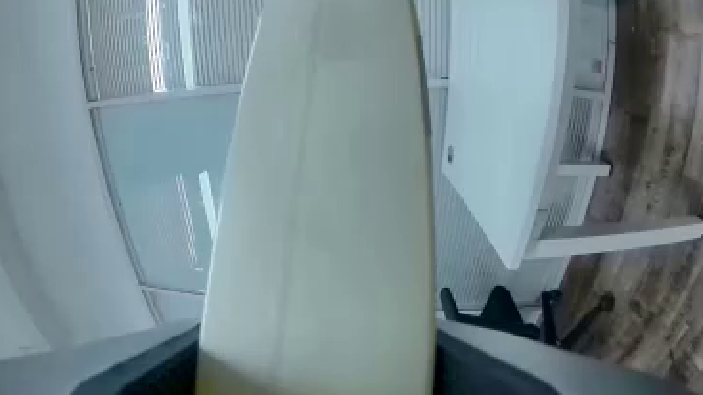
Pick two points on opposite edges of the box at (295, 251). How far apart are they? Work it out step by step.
Actual size ≈ 6.8 cm
Endpoints: (213, 244), (433, 264)
Size in pixels = √((433 - 213)² + (264 - 244)²) = 221 px
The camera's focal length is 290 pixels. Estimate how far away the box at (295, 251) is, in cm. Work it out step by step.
Distance = focal length × actual size / size in pixels = 290 × 6.8 / 221 = 8.9 cm
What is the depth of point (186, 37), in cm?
101.8
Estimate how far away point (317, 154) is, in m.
0.097
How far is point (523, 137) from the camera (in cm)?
47.4
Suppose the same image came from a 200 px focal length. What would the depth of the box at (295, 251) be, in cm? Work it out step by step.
Distance = focal length × actual size / size in pixels = 200 × 6.8 / 221 = 6.2 cm
